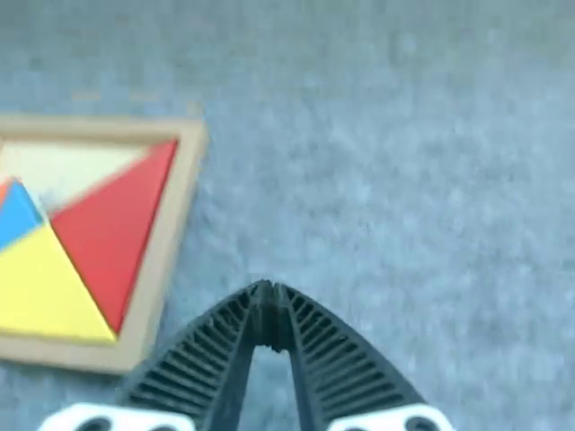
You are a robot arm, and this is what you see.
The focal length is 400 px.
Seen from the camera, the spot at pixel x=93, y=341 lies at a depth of 15.0 cm.
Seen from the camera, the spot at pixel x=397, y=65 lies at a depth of 20.9 cm.
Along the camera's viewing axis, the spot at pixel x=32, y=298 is 15.9 cm out.
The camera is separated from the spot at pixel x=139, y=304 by 15.4 cm.
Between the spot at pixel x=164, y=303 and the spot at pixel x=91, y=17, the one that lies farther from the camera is the spot at pixel x=91, y=17.
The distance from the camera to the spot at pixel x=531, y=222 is 16.4 cm.
